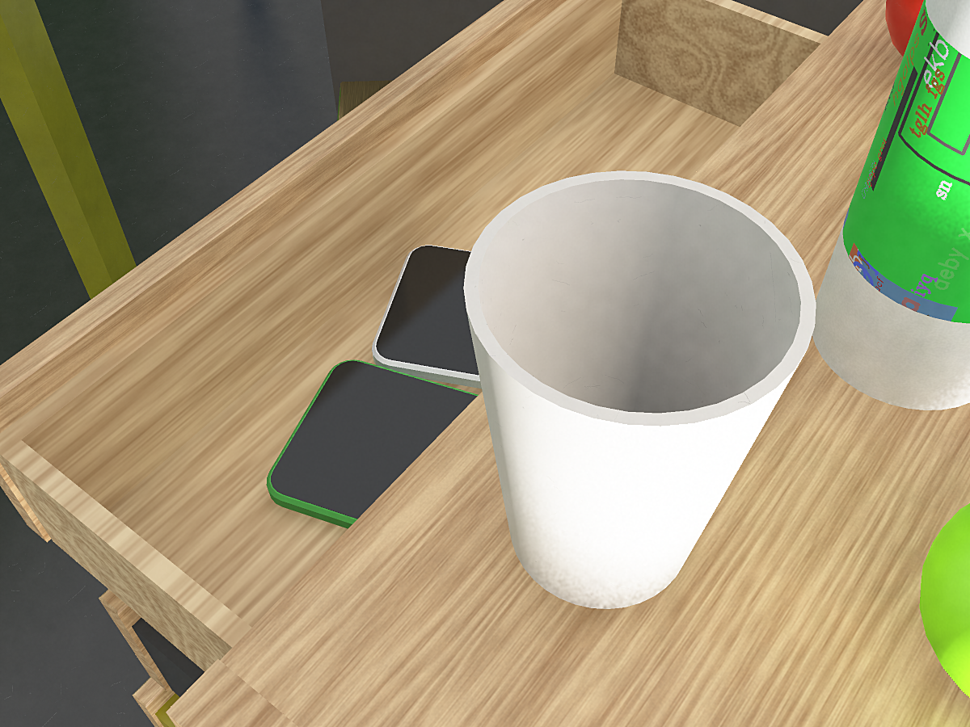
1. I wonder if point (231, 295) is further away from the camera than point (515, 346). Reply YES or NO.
YES.
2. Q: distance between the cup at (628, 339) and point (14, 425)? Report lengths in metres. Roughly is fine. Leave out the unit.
0.22
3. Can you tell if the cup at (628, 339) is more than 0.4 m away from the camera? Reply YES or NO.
NO.
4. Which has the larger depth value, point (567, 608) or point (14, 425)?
point (14, 425)
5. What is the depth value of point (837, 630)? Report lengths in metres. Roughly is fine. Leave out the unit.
0.27
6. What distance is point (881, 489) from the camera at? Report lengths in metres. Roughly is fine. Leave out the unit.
0.29
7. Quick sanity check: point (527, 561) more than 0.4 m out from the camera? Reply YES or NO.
NO.
